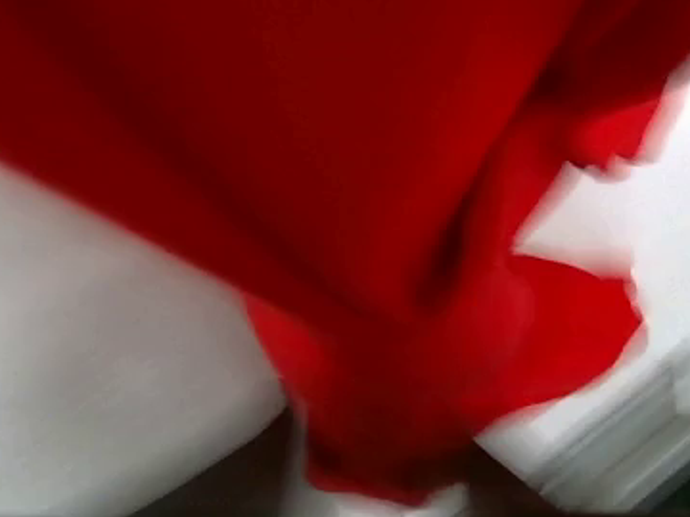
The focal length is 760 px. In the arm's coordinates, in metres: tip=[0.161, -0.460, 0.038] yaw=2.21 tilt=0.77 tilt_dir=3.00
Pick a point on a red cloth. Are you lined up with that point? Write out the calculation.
Red cloth: at (321, 67)
Spot straight below the gripper: (363, 390)
Error right in the picture ≈ -0.002 m
Error up in the picture ≈ 0.063 m
Picture right, in the arm's axes = (cos(yaw), sin(yaw)) = (cos(2.21), sin(2.21)) = (-0.597, 0.803)
Picture up, in the arm's axes = (-sin(yaw), cos(yaw)) = (-0.803, -0.597)
Move = error right * picture right + error up * picture up = -0.002 * (-0.597, 0.803) + 0.063 * (-0.803, -0.597) = (-0.049, -0.039) m
Goal = tip + move = (0.161, -0.460) + (-0.049, -0.039) = (0.112, -0.499) m
Distance to move = sqrt((-0.049)^2 + (-0.039)^2) = 0.063 m
Lined up (within 0.02 m)? 0.063 >= 0.02, so no
